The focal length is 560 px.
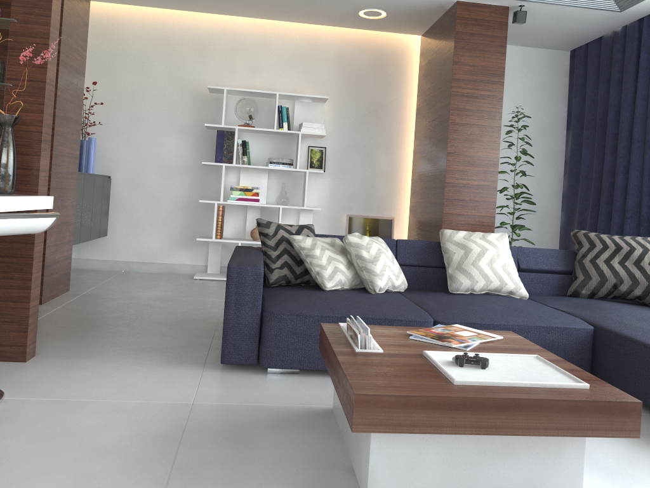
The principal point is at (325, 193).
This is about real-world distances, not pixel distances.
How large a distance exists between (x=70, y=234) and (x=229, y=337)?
2.20m

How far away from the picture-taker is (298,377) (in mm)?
2599

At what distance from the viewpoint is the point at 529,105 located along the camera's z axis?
19.1ft

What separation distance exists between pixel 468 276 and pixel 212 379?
64.6 inches

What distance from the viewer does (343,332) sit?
210 cm

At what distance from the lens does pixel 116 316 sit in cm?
355

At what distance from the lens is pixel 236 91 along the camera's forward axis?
17.6 feet

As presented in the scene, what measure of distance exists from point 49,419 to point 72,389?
0.30 m

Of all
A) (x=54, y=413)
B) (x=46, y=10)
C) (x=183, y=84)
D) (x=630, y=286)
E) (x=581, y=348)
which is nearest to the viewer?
(x=54, y=413)

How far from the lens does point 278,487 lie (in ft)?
5.28

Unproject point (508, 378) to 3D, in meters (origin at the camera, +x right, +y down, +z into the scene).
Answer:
(0.54, 0.54, 1.65)

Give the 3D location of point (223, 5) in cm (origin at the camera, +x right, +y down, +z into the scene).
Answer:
(-94, -174, 518)

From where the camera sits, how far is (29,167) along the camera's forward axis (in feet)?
8.37

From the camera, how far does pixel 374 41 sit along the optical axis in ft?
18.9

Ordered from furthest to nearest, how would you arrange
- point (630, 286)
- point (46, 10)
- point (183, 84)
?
1. point (183, 84)
2. point (630, 286)
3. point (46, 10)

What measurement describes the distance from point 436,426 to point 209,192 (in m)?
4.38

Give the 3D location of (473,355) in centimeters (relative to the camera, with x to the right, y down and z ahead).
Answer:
(50, 54, 188)

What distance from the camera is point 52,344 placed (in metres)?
2.87

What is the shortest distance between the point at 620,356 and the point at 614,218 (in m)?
2.63

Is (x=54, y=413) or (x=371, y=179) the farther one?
(x=371, y=179)

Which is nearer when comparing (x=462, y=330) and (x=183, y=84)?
(x=462, y=330)

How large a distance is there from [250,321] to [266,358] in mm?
185

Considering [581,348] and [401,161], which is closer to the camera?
[581,348]
